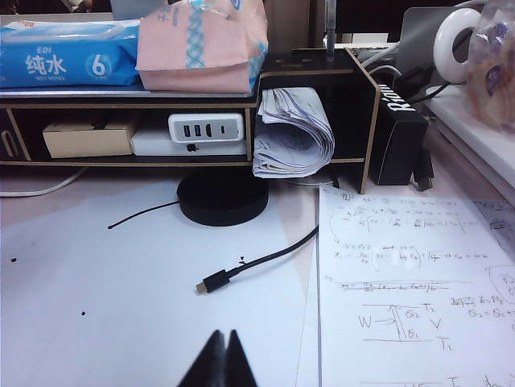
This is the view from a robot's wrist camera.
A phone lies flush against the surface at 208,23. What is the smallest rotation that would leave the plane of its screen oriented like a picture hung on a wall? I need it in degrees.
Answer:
50°
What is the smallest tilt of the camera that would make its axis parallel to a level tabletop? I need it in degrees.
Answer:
32°
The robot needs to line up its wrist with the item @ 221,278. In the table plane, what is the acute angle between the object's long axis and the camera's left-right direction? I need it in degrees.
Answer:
16°
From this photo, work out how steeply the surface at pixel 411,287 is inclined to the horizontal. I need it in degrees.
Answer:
0°
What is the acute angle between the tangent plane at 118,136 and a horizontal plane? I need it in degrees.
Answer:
87°
